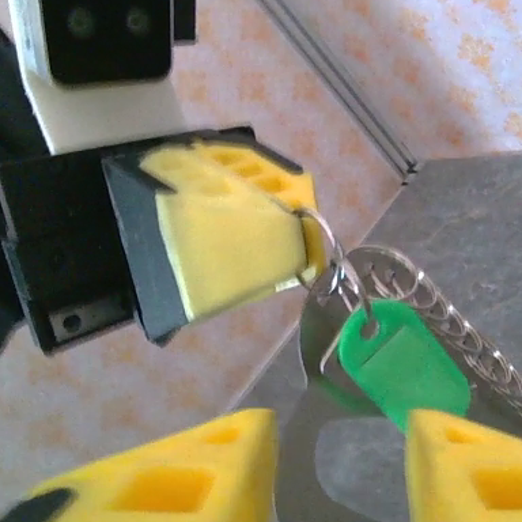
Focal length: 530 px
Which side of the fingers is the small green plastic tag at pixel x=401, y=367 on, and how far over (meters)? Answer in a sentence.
The sideways correction needed to align the end effector with the small green plastic tag at pixel x=401, y=367 is 0.015 m right.
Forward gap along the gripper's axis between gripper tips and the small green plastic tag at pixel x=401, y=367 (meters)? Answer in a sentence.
Projected onto the approach axis, the distance from the fingertips to the small green plastic tag at pixel x=401, y=367 comes to 0.039 m.
